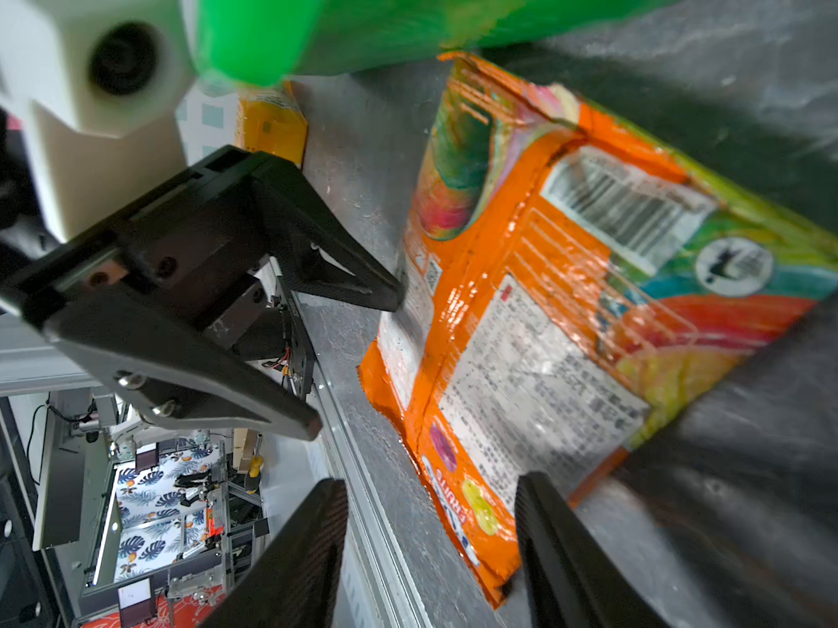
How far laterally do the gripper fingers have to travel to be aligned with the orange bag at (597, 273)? right: 4.0 centimetres
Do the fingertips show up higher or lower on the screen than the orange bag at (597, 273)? lower
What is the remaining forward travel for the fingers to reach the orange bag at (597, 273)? roughly 1.7 centimetres
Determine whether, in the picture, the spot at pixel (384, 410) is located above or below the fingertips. above
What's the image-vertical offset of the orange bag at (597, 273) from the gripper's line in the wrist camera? up: 5.6 centimetres
